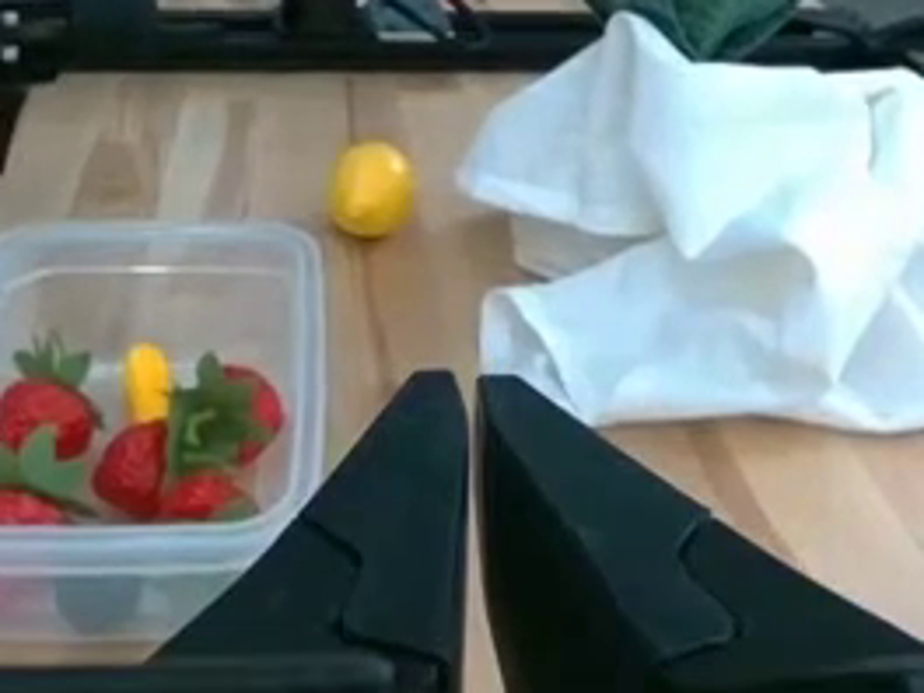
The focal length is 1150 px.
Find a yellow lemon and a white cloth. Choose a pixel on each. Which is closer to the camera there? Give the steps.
Yellow lemon: at (372, 183), depth ≈ 51.1 cm
White cloth: at (747, 201), depth ≈ 41.1 cm
Depths: 41.1 < 51.1
Closer: white cloth
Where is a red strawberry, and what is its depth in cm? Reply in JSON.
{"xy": [131, 470], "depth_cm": 32.9}
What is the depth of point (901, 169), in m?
0.416
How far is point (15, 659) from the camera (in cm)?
30.7
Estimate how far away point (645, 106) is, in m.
0.418
